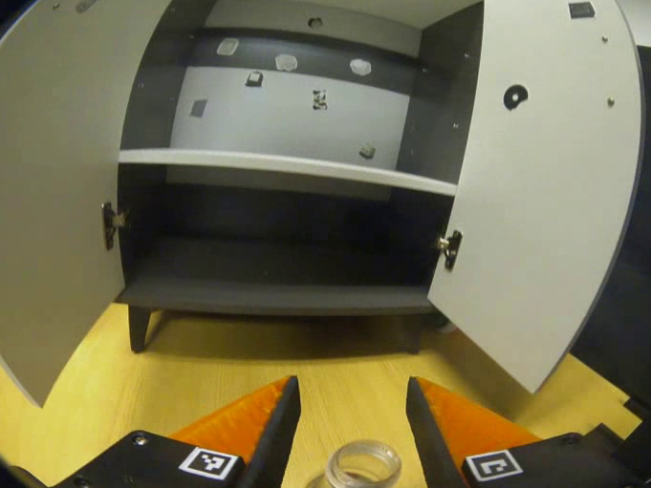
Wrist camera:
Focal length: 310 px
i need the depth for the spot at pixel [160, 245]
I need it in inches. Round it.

It's 19 in away.

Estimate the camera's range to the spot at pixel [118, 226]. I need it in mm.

It's roughly 293 mm from the lens.

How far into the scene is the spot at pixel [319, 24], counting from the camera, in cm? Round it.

Around 50 cm.

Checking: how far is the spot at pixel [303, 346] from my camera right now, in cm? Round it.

Roughly 45 cm.

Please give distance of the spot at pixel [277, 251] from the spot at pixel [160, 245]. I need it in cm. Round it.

The distance is about 21 cm.

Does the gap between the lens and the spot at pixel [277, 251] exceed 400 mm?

Yes.

